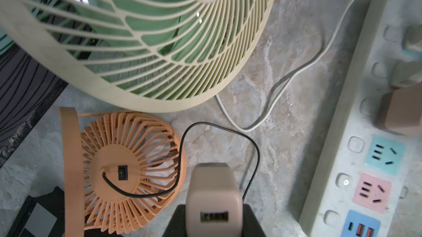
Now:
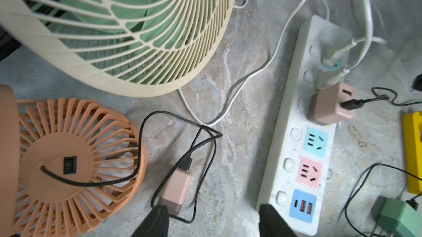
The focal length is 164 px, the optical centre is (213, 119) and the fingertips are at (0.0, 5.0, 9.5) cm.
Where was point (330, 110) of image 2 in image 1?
[413, 120]
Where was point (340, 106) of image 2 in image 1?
out of view
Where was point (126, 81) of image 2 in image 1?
[163, 100]
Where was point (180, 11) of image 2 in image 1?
[213, 20]
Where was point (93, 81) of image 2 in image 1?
[134, 105]
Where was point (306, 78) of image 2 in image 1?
[376, 72]
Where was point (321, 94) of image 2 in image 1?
[398, 95]
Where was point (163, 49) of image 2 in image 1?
[196, 63]
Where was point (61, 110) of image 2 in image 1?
[114, 124]
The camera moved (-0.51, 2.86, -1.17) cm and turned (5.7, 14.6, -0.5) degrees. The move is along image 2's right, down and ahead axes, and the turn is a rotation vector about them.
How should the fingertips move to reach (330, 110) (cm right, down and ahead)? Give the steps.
Same point in image 1: (413, 120)
Lens distortion: small
Without the rotation = (413, 120) rotated by (-5.7, -14.6, 0.5) degrees = (333, 136)
Disparity in y = 136 − 110 = 26 px
Pixels from centre = 136 − 119 = 17 px
Depth = (focal length × move down − pixels from centre × move ahead) / disparity = (164 × 2.86 − 17 × (-1.17)) / 26 = (469.04 − (-19.89)) / 26 = 488.93 / 26 = 18.8 cm
Right of the camera ≈ 13.5 cm
Down from the camera ≈ -0.9 cm
Offset = (right, down, depth) − fingertips = (13.5, -0.9, 18.8) − (0.0, 5.0, 9.5) = (13.5, -5.9, 9.3) cm
Between the fingers? no
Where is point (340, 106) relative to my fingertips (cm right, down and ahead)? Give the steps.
Same point in image 1: out of view, so can't triangulate
Estimated depth ≈ 19.2 cm
Right of the camera = (x − centre x) × depth / focal length = (340 − 213) × 19.2 / 164 = 14.9 cm
Down from the camera = (y − centre y) × depth / focal length = (106 − 119) × 19.2 / 164 = -1.5 cm
Offset = (right, down, depth) − fingertips = (14.9, -1.5, 19.2) − (0.0, 5.0, 9.5) = (14.9, -6.5, 9.7) cm
Between the fingers? no
